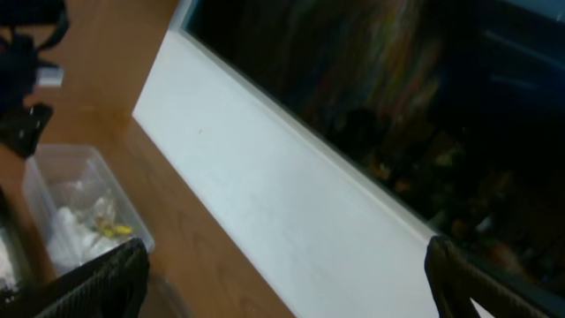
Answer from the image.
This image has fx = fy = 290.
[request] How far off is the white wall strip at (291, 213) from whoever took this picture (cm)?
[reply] 71.8
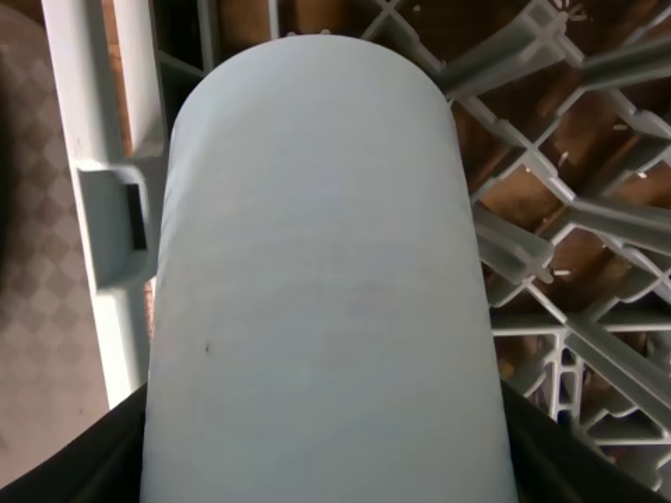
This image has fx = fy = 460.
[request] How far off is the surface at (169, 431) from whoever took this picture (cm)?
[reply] 6.7
